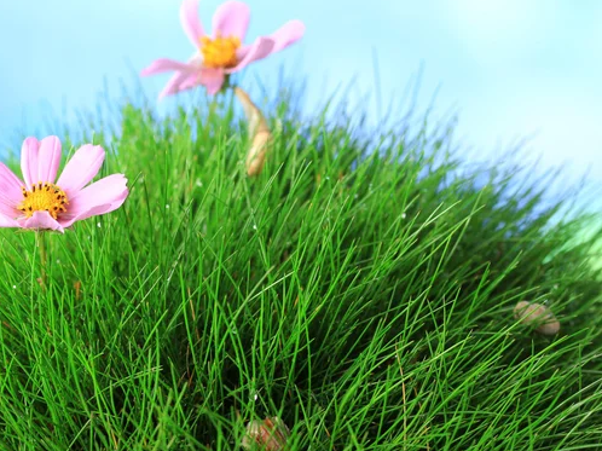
At what distance from the camera does the pink petal seen at (97, 198) appear? Answer: 411mm.
what depth is the pink cosmos flower seen at (44, 189) at Answer: 415mm.
How distant is the pink cosmos flower seen at (44, 189) from the surface at (335, 331)? Answer: 129mm.
What's the z-distance of the yellow flower center seen at (44, 200) from the camera? Answer: 412mm.
How far back from the lens is the flower stem seen at (42, 254)? Answer: 423mm.
